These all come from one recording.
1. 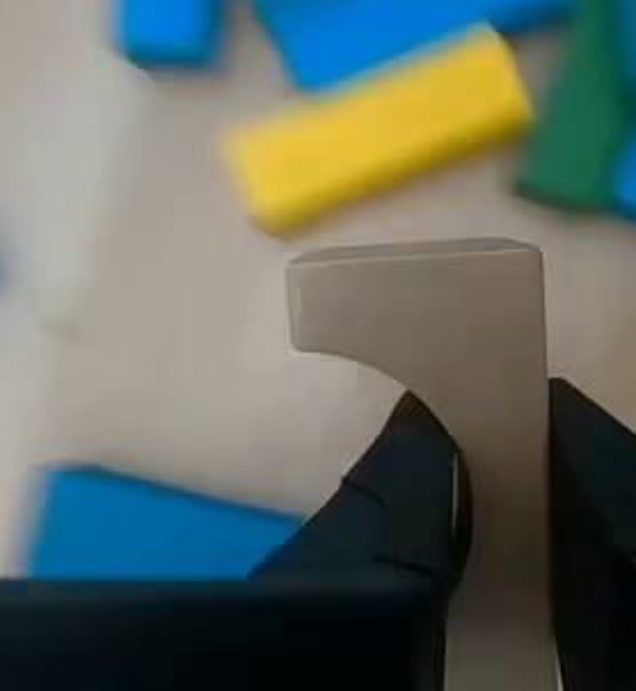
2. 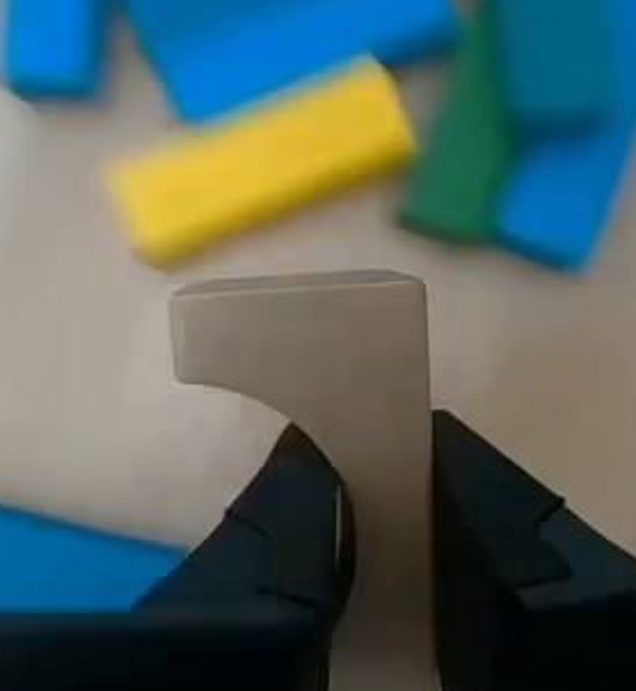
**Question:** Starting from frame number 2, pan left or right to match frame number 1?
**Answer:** Left

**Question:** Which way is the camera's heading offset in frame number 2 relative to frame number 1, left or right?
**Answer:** Right

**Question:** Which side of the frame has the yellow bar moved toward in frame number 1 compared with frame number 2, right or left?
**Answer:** Right

